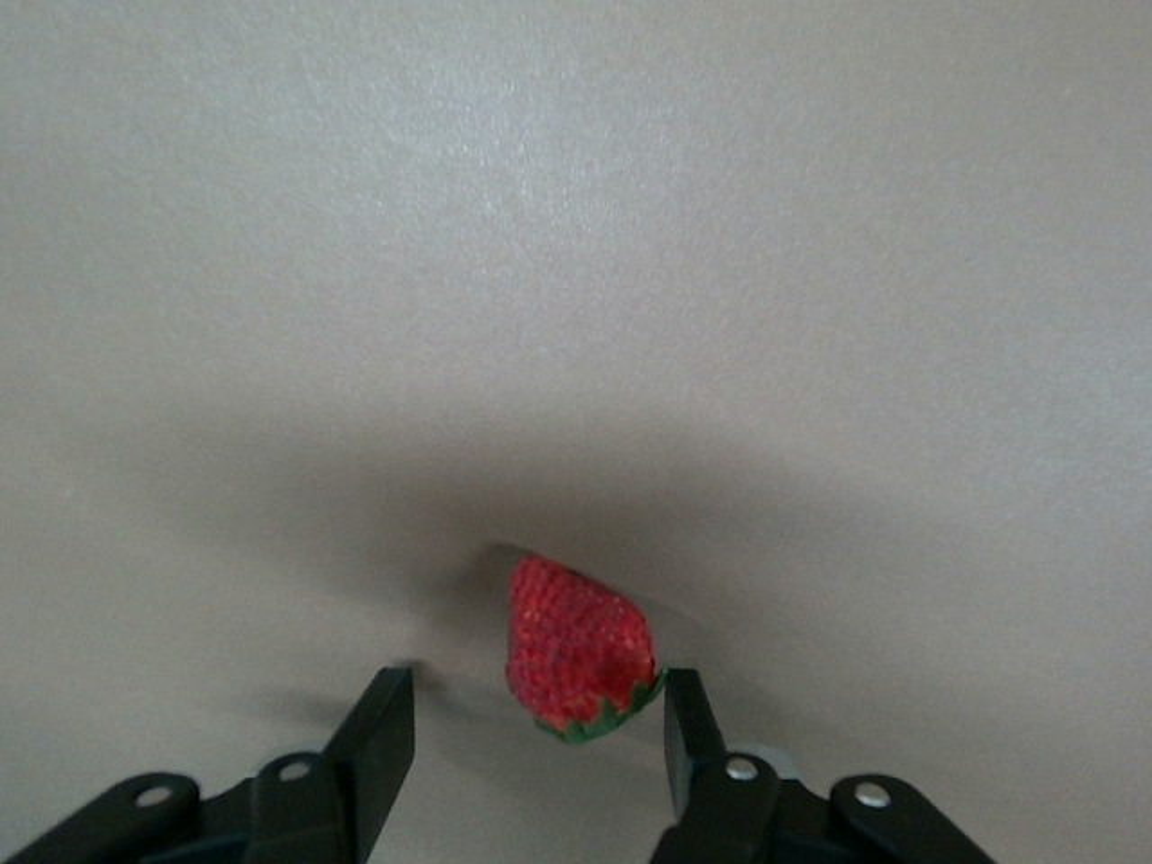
Would a ruler show the red strawberry at (582, 666) as wider than 5cm?
No.
How far does the red strawberry at (582, 666) lie from the point of view of this shot in centimeters?
About 13.9cm.
